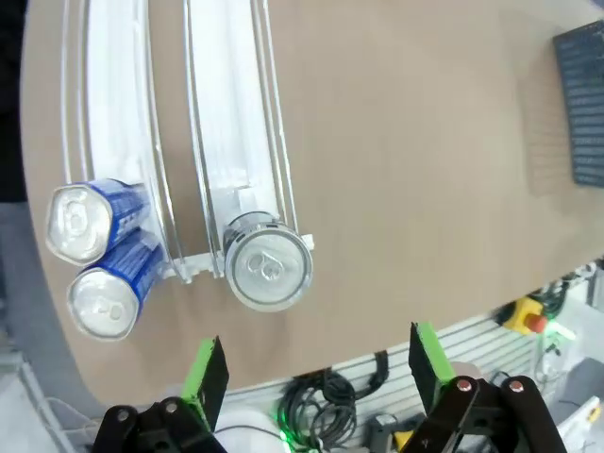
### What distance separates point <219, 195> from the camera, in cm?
33.4 cm, roughly.

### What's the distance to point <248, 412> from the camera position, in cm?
It's roughly 52.0 cm from the lens.

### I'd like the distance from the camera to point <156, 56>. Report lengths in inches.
11.8 in.

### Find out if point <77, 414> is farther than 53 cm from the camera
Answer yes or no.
yes

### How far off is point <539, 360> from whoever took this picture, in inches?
About 27.1 in.

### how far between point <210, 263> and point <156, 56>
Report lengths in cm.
Approximately 22.6 cm.

